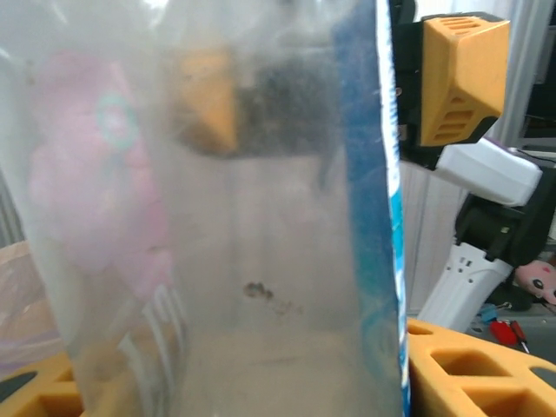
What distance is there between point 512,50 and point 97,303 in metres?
0.789

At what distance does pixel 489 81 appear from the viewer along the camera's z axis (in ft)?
0.406

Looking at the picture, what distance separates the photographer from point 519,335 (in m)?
0.724

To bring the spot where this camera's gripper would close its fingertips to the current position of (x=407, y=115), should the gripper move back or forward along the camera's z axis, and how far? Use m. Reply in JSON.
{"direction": "forward", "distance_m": 0.104}

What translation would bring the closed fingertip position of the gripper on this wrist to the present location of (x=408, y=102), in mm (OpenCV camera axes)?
(74, -92, 93)

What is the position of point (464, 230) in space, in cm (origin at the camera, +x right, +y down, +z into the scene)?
(25.9, 3.3, 45.9)

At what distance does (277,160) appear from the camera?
0.058 metres

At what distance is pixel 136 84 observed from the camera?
0.185ft

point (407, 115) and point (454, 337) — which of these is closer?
point (454, 337)

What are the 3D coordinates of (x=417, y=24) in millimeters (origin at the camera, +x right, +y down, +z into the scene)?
(74, -94, 173)

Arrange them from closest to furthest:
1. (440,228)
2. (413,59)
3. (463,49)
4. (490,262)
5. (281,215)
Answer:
(281,215), (463,49), (413,59), (490,262), (440,228)

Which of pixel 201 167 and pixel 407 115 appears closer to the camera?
pixel 201 167

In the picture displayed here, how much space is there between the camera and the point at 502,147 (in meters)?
0.383

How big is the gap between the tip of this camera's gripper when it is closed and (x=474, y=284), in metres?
0.436

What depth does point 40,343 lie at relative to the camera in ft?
1.058

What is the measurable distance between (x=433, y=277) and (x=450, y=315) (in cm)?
37.2

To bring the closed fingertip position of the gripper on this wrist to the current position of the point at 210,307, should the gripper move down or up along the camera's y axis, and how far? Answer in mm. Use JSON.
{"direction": "up", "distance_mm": 16}

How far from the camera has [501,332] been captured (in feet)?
2.407

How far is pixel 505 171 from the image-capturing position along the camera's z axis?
386 millimetres

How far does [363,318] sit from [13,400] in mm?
61

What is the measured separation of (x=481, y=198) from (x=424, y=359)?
460mm

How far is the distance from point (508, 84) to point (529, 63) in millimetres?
43

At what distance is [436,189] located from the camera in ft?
2.369

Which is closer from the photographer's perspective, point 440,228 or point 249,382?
point 249,382

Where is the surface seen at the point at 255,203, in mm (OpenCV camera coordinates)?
(-3, 0, 58)

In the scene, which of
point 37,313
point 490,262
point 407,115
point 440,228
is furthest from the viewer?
point 440,228
